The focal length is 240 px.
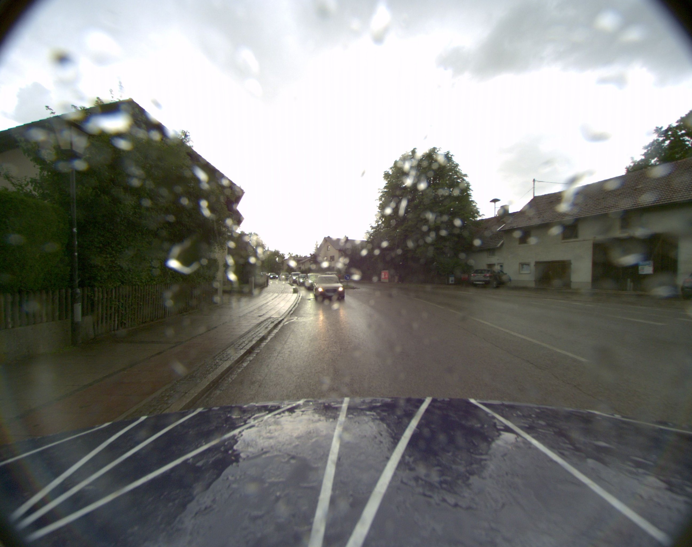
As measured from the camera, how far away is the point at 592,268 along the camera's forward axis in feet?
57.1

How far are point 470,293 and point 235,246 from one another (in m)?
14.9

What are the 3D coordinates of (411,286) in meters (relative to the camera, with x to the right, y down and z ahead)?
(6.28, 0.96, 23.71)

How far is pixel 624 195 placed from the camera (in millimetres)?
17143

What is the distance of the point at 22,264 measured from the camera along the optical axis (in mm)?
3792

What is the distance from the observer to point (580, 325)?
269 inches

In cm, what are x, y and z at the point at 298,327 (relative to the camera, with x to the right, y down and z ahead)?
(-151, 159, 757)

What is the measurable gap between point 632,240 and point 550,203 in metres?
7.95

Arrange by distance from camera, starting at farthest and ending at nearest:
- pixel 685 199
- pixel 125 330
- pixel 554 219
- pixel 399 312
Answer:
pixel 554 219
pixel 685 199
pixel 399 312
pixel 125 330

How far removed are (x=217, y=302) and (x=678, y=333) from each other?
571 inches

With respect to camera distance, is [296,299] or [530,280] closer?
[296,299]

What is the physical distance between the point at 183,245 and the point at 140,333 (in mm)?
2990

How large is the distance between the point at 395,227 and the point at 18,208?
24.4 meters

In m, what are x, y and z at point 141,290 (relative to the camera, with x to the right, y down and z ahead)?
(-5.48, 0.39, 6.48)

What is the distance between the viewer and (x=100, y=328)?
5.20 m

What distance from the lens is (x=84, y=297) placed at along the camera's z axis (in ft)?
16.1

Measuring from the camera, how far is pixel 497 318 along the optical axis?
320 inches

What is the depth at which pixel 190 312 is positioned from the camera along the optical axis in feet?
28.1

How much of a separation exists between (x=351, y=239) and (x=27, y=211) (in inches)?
2460

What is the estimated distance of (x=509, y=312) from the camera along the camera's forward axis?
9175 mm

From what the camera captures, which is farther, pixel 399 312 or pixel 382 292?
pixel 382 292

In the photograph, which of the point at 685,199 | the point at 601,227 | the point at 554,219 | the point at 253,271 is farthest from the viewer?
the point at 253,271

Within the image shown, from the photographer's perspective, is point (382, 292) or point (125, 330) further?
point (382, 292)
